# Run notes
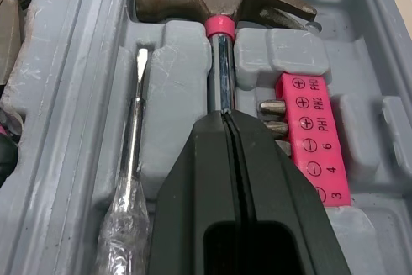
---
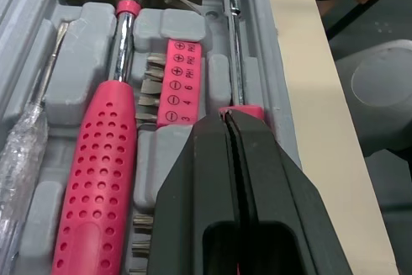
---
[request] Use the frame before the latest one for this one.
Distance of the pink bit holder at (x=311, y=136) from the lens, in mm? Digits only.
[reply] 98
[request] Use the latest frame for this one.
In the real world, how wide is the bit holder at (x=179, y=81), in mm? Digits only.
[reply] 15
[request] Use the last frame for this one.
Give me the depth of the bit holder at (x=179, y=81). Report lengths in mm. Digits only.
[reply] 135
